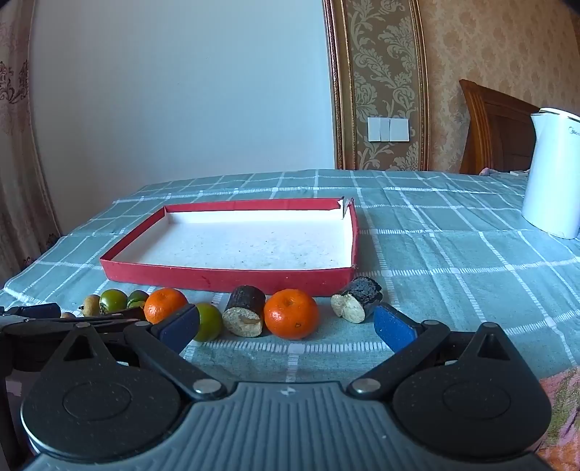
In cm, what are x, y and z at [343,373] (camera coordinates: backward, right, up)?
(-18.4, 4.2, -9.9)

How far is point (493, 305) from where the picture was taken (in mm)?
218

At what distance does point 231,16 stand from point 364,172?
74.0 cm

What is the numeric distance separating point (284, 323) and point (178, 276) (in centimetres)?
13.8

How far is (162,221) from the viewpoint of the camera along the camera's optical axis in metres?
0.448

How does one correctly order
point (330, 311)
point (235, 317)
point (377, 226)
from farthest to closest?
point (377, 226), point (330, 311), point (235, 317)

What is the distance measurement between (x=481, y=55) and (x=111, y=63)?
64.18 inches

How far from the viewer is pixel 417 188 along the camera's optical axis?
1.831ft

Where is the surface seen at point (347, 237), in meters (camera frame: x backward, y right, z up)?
(-0.359, 0.081, 0.007)

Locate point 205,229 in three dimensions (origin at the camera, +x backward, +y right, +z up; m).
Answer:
(-0.427, -0.133, 0.021)

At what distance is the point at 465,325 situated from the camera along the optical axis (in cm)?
20.3

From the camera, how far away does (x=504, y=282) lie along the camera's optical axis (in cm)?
24.5

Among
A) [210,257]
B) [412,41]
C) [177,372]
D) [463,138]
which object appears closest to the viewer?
[177,372]

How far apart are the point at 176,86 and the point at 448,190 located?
3.026 ft

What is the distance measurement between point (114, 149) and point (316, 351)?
3.443 feet

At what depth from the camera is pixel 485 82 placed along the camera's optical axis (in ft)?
2.890

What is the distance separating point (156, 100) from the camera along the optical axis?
81.1cm

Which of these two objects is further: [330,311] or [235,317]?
[330,311]

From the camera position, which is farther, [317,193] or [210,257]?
[317,193]

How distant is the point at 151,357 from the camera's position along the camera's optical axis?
66mm

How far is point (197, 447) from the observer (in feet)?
0.120

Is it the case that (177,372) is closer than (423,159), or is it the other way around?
(177,372)

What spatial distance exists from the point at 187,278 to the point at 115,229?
324 mm
